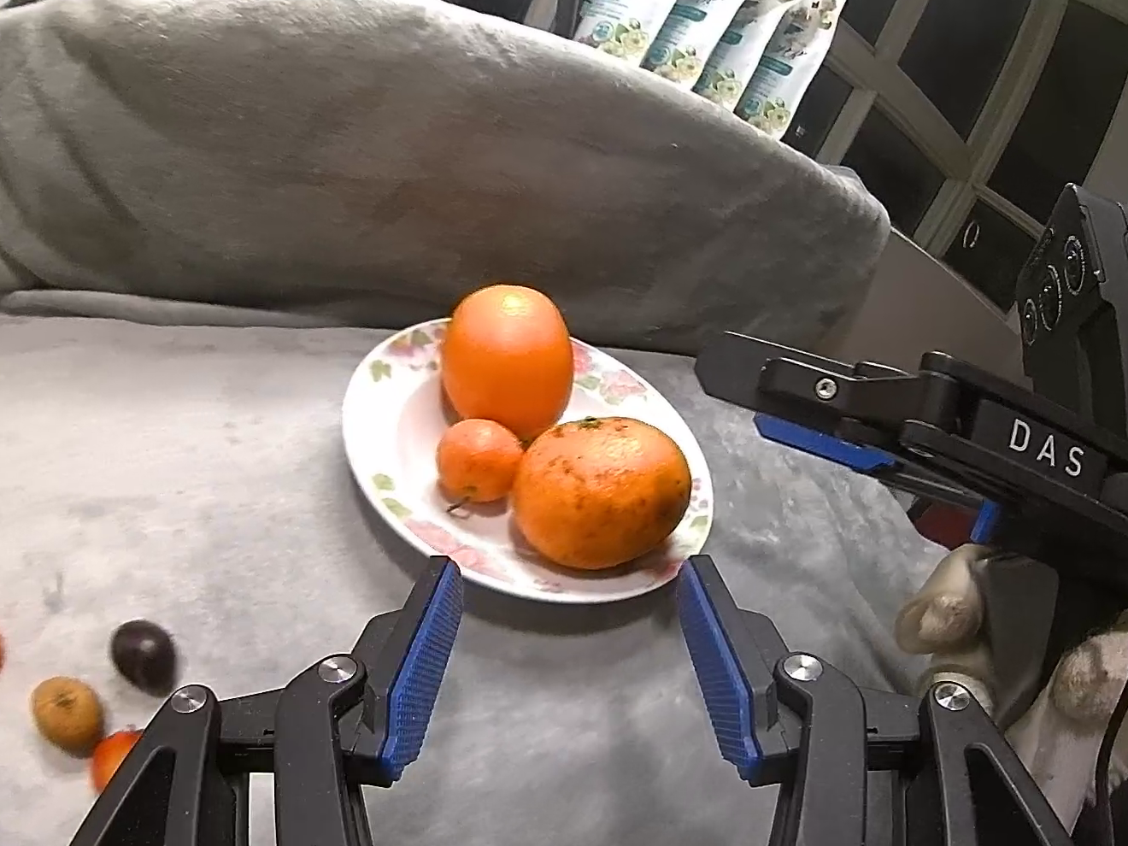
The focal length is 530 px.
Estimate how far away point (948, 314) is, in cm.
56.3
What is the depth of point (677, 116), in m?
0.275
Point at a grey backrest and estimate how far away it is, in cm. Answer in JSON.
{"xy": [323, 163], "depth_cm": 21.7}
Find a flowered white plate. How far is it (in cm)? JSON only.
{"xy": [383, 462], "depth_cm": 20.6}
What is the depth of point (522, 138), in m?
0.250
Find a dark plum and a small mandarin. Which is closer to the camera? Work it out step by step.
Dark plum: at (143, 654), depth ~ 11.4 cm
Small mandarin: at (480, 460), depth ~ 21.3 cm
Comparison: 11.4 < 21.3
Closer to the camera: dark plum
